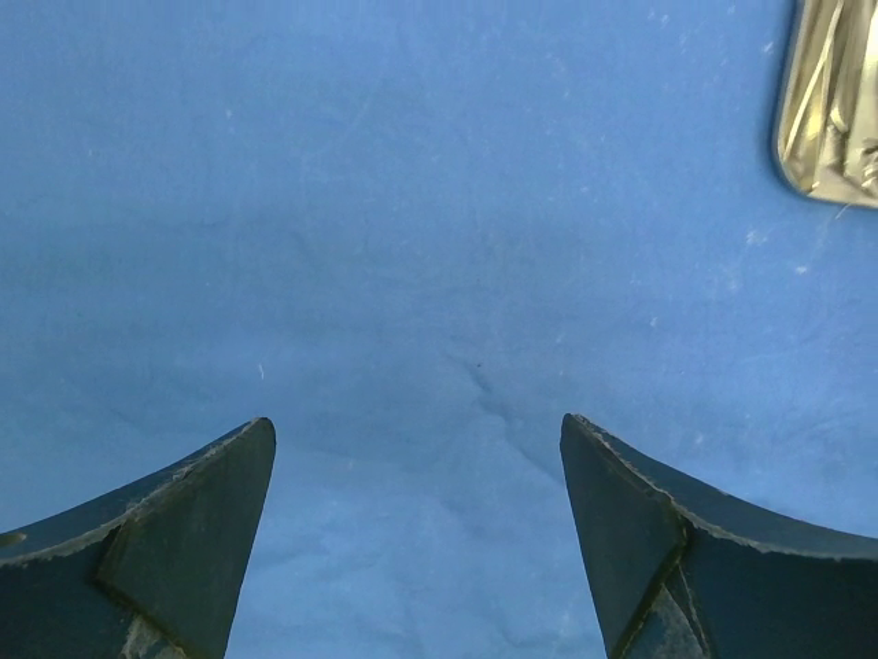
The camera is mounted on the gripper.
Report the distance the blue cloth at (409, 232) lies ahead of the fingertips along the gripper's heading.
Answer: To be level with the blue cloth at (409, 232), the gripper must still advance 126 mm.
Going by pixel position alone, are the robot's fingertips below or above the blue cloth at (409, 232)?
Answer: The robot's fingertips appear below the blue cloth at (409, 232) in the photo.
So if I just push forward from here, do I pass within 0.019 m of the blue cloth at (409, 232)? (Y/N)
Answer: N
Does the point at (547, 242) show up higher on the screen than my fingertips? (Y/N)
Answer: Y.
